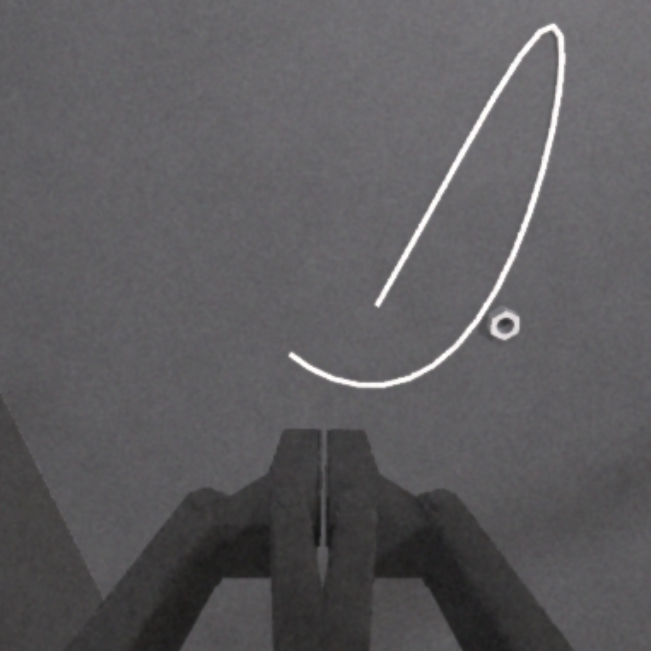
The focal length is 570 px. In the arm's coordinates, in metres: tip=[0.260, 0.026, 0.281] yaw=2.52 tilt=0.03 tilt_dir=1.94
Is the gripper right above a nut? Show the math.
Nut: pixel (508, 328)
Going straight down, the gripper lands at: (318, 202)
Offset right in the picture: about 0.133 m
Offset up in the picture: about -0.087 m
Picture right, in the arm's axes = (cos(yaw), sin(yaw)) = (cos(2.52), sin(2.52)) = (-0.813, 0.582)
Picture up, in the arm's axes = (-sin(yaw), cos(yaw)) = (-0.582, -0.813)
Move = offset right * picture right + offset up * picture up = 0.133 * (-0.813, 0.582) + (-0.087) * (-0.582, -0.813) = (-0.057, 0.148) m
Goal = tip + move = (0.260, 0.026) + (-0.057, 0.148) = (0.203, 0.174) m
Length of the move = sqrt((-0.057)^2 + 0.148^2) = 0.159 m
Lined up (within 0.02 m)? 0.159 >= 0.02, so no
